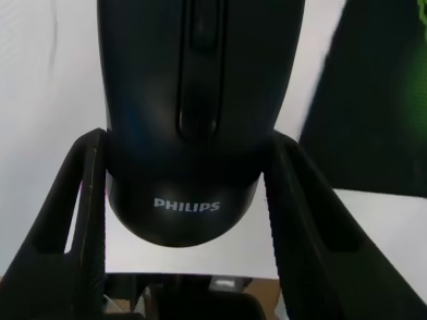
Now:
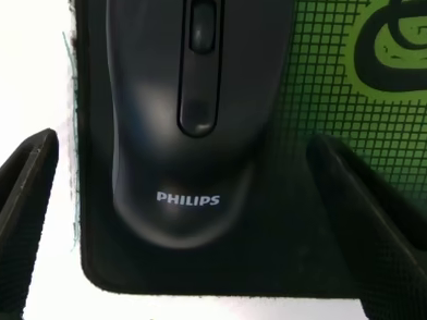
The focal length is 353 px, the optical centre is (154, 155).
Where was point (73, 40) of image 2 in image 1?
[326, 56]
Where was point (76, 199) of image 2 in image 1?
[299, 133]
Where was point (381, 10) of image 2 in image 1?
out of view
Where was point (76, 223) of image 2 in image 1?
hidden
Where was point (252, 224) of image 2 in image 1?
[374, 153]
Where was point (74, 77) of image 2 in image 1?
[320, 73]
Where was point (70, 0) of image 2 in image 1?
[331, 38]
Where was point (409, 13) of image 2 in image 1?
out of view
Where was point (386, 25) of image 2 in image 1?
out of view
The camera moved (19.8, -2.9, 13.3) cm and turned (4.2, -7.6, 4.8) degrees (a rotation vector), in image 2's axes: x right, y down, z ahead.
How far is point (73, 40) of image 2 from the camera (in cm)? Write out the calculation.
Same point in image 1: (326, 56)
Lens distortion: small
Without the rotation = (326, 56) rotated by (-4.2, 7.6, -4.8) degrees = (375, 60)
Parallax in x = 375 − 73 = 302 px
Pixels from centre = 375 − 154 = 221 px
Depth = (focal length × move right − pixels from centre × move ahead) / parallax = (353 × 19.8 − 221 × 13.3) / 302 = (6989.4 − 2939.3) / 302 = 4050.1 / 302 = 13.4 cm
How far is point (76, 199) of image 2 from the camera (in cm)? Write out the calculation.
Same point in image 1: (299, 133)
Lens distortion: small
Without the rotation = (299, 133) rotated by (-4.2, 7.6, -4.8) degrees = (355, 143)
Parallax in x = 355 − 76 = 279 px
Pixels from centre = 355 − 154 = 201 px
Depth = (focal length × move right − pixels from centre × move ahead) / parallax = (353 × 19.8 − 201 × 13.3) / 279 = (6989.4 − 2673.3) / 279 = 4316.1 / 279 = 15.5 cm
